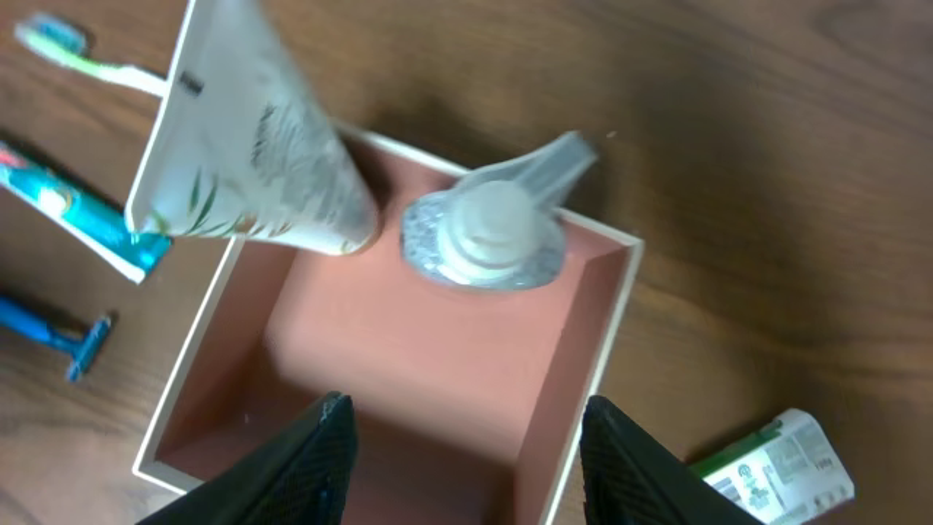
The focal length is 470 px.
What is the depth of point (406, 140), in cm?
33.2
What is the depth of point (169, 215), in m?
0.122
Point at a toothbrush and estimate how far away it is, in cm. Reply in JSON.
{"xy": [50, 37], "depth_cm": 31.8}
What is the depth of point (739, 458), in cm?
29.2
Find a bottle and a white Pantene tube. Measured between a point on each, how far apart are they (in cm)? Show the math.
Bottle: at (474, 225), depth ≈ 15.5 cm
White Pantene tube: at (248, 174), depth ≈ 15.0 cm
Difference in the image plane ≈ 7.4 cm
Depth difference = 15.5 - 15.0 = 0.5 cm
Distance = √(difference in the image plane² + depth difference²) = √(7.4² + 0.5²) = 7.4 cm
